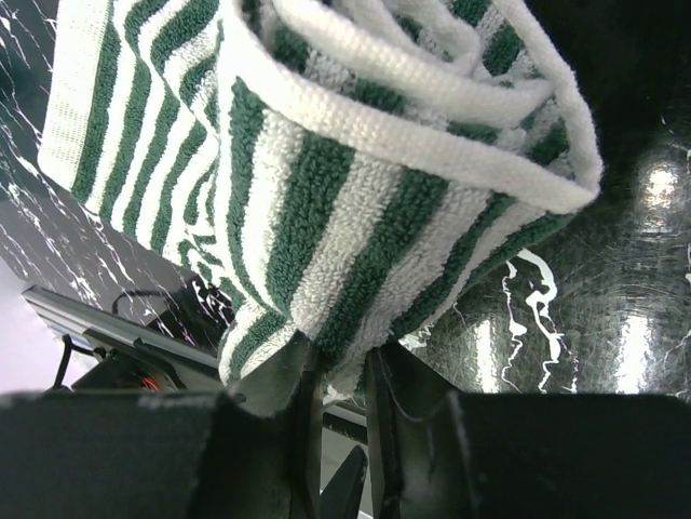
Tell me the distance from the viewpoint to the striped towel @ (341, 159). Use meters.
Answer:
0.078 metres
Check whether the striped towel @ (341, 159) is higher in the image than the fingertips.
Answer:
yes
